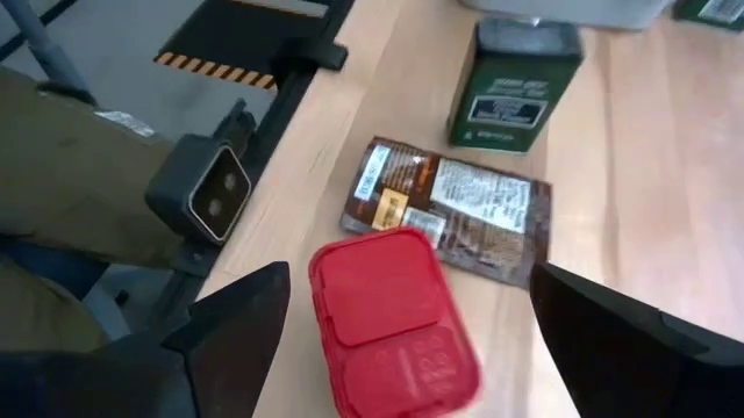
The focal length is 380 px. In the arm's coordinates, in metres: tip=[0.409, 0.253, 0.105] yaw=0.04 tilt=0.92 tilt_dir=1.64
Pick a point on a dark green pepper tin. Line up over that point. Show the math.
Dark green pepper tin: at (510, 85)
Going straight down, the gripper lands at: (408, 300)
Error right in the image ≈ 0.066 m
Error up in the image ≈ 0.132 m
Image right, in the arm's axes = (cos(yaw), sin(yaw)) = (cos(0.04), sin(0.04)) = (0.999, 0.040)
Image up, in the arm's axes = (-sin(yaw), cos(yaw)) = (-0.040, 0.999)
Move = error right * image right + error up * image up = 0.066 * (0.999, 0.040) + 0.132 * (-0.040, 0.999) = (0.061, 0.135) m
Goal = tip + move = (0.409, 0.253) + (0.061, 0.135) = (0.470, 0.388) m
Distance to move = sqrt(0.061^2 + 0.135^2) = 0.148 m
Lined up before the move (within 0.02 m)? 0.148 >= 0.02, so no
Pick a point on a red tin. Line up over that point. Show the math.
Red tin: at (393, 322)
Going straight down, the gripper lands at: (408, 300)
Error right in the image ≈ -0.005 m
Error up in the image ≈ -0.008 m
Image right, in the arm's axes = (cos(yaw), sin(yaw)) = (cos(0.04), sin(0.04)) = (0.999, 0.040)
Image up, in the arm's axes = (-sin(yaw), cos(yaw)) = (-0.040, 0.999)
Move = error right * image right + error up * image up = -0.005 * (0.999, 0.040) + (-0.008) * (-0.040, 0.999) = (-0.005, -0.008) m
Goal = tip + move = (0.409, 0.253) + (-0.005, -0.008) = (0.404, 0.245) m
Distance to move = sqrt((-0.005)^2 + (-0.008)^2) = 0.009 m
Lined up before the move (within 0.02 m)? 0.009 < 0.02, so yes
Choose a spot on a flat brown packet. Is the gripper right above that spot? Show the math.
Flat brown packet: at (452, 208)
Going straight down, the gripper lands at: (408, 300)
Error right in the image ≈ 0.033 m
Error up in the image ≈ 0.080 m
Image right, in the arm's axes = (cos(yaw), sin(yaw)) = (cos(0.04), sin(0.04)) = (0.999, 0.040)
Image up, in the arm's axes = (-sin(yaw), cos(yaw)) = (-0.040, 0.999)
Move = error right * image right + error up * image up = 0.033 * (0.999, 0.040) + 0.080 * (-0.040, 0.999) = (0.030, 0.081) m
Goal = tip + move = (0.409, 0.253) + (0.030, 0.081) = (0.439, 0.334) m
Distance to move = sqrt(0.030^2 + 0.081^2) = 0.086 m
Lined up (within 0.02 m)? 0.086 >= 0.02, so no
